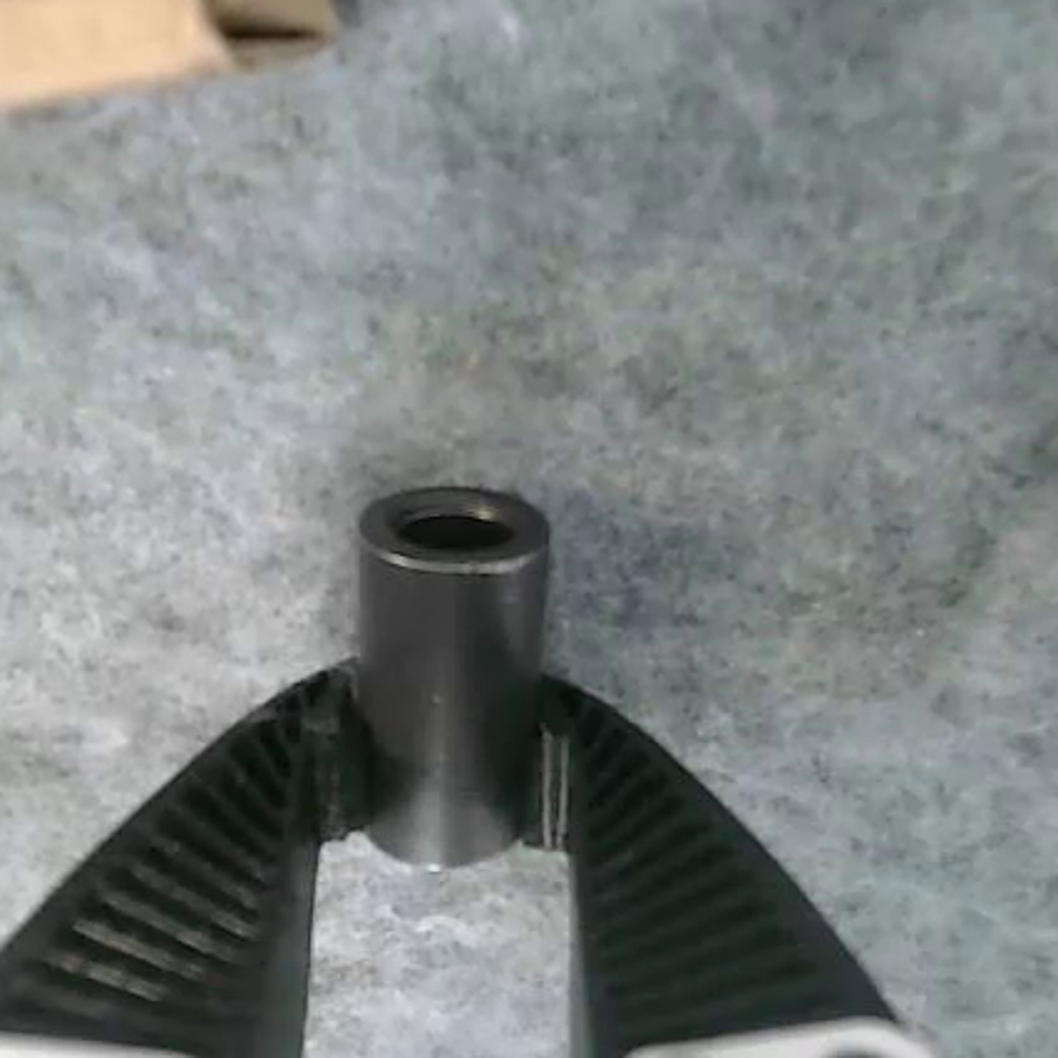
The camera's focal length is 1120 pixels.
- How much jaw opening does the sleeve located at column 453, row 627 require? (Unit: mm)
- 18 millimeters
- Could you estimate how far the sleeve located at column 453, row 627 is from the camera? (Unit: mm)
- 100 millimeters
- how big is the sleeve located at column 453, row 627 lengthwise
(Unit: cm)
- 3.8 centimeters
